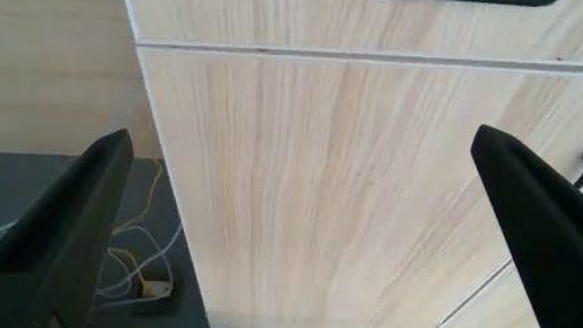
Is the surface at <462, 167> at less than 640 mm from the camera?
yes
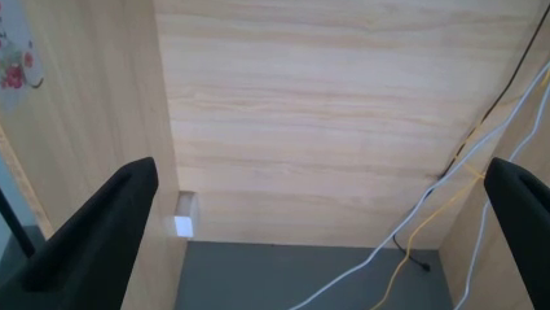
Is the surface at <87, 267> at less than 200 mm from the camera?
yes
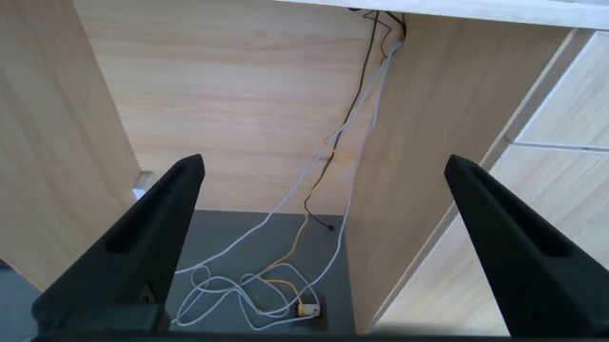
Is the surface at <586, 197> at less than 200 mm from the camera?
no
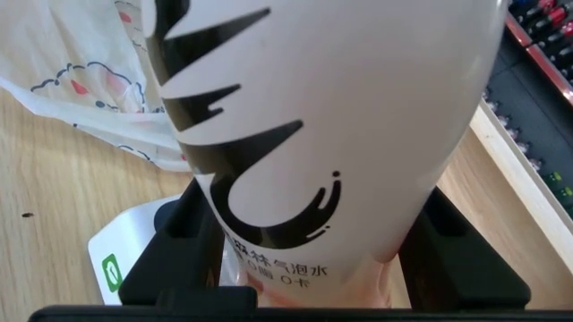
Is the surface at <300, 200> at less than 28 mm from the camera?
no
